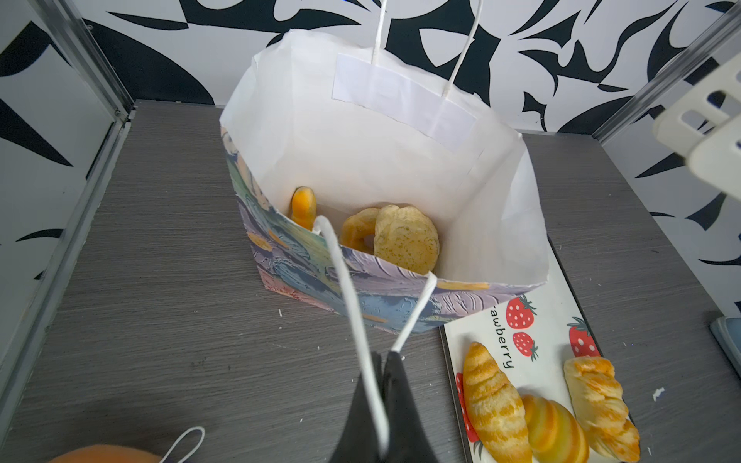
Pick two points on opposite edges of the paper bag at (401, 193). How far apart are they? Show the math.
True size ≈ 20.4 cm
Edge pixels: (223, 141), (545, 236)
Apparent size = √((545 - 223)² + (236 - 141)²) = 336 px
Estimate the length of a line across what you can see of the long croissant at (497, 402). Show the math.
True size ≈ 6.6 cm
Edge pixels: (466, 410), (520, 398)
Apparent size = √((520 - 466)² + (410 - 398)²) = 55 px
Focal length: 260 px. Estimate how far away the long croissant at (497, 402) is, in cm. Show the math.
Distance = focal length · true size / apparent size = 260 · 6.6 / 55 = 31.2 cm
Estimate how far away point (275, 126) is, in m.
0.231
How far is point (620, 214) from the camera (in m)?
0.618
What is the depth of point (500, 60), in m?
0.550
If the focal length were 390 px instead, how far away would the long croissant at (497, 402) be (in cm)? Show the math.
Distance = focal length · true size / apparent size = 390 · 6.6 / 55 = 46.8 cm
